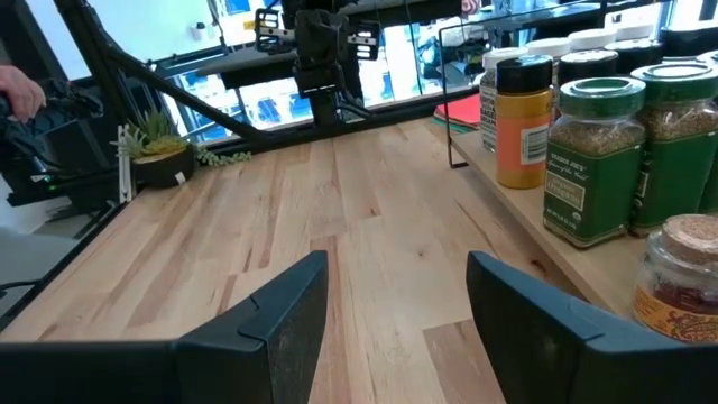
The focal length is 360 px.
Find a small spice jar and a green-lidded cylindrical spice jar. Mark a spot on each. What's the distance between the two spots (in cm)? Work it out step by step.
Small spice jar: pixel (597, 138), depth ≈ 21.5 cm
Green-lidded cylindrical spice jar: pixel (679, 113), depth ≈ 21.2 cm
Offset in the image plane ≈ 4.8 cm
Depth offset = 21.5 − 21.2 = 0.3 cm
Straight-line distance = √(offset in the image plane² + depth offset²) = √(4.8² + 0.3²) = 4.8 cm
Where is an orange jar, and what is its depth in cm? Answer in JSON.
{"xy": [522, 72], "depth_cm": 29.2}
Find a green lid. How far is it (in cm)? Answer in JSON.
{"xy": [604, 97], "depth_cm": 20.1}
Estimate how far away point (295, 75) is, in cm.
66.1
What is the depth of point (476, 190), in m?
0.441
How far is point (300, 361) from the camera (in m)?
0.077
